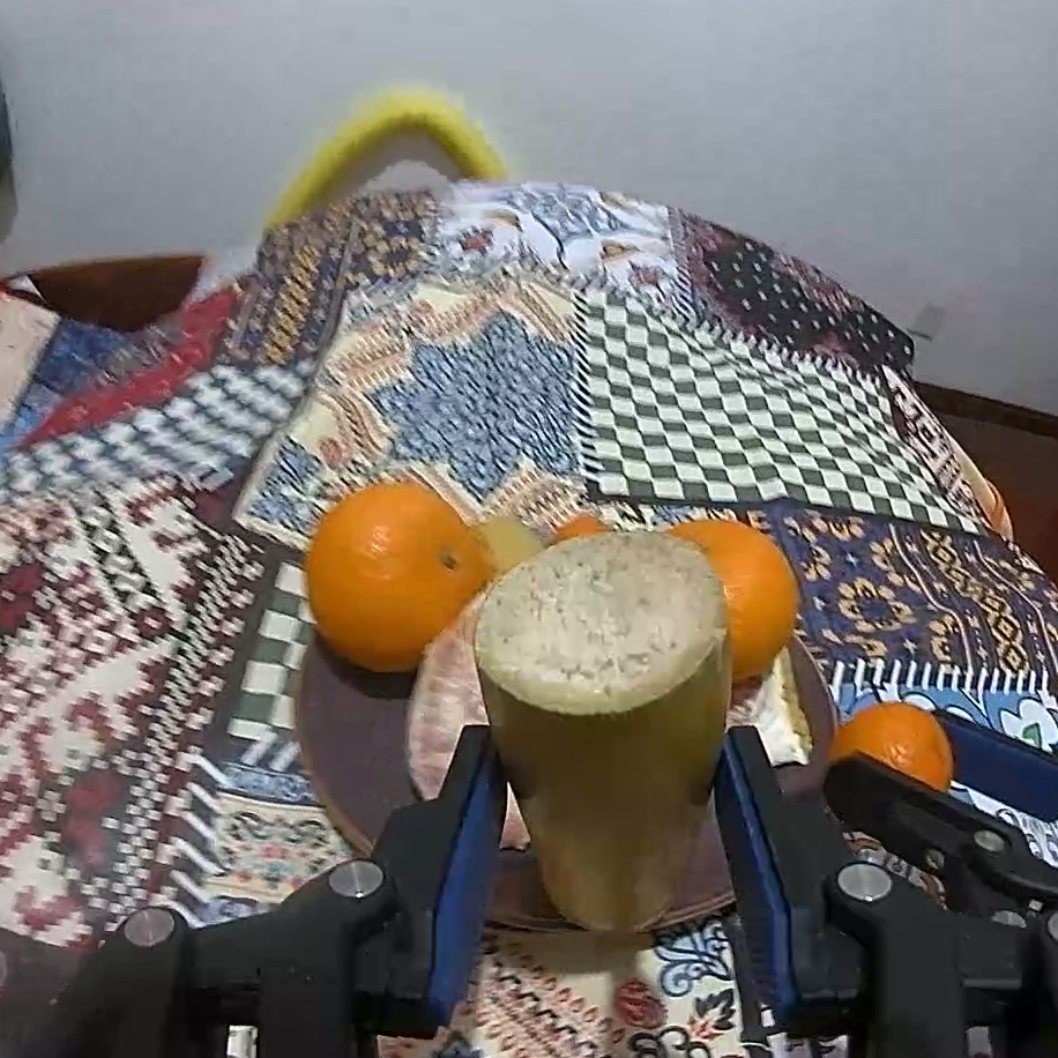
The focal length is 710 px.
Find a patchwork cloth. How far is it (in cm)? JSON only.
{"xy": [706, 418], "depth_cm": 42.7}
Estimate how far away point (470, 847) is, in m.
0.09
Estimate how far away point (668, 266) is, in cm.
52.3
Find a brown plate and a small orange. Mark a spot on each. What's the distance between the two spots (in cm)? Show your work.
Brown plate: pixel (354, 716), depth ≈ 22.4 cm
Small orange: pixel (392, 565), depth ≈ 21.9 cm
Offset across the image ≈ 5.3 cm
Depth offset = 22.4 - 21.9 = 0.5 cm
Straight-line distance = √(offset across the image² + depth offset²) = √(5.3² + 0.5²) = 5.3 cm
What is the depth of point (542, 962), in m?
0.19
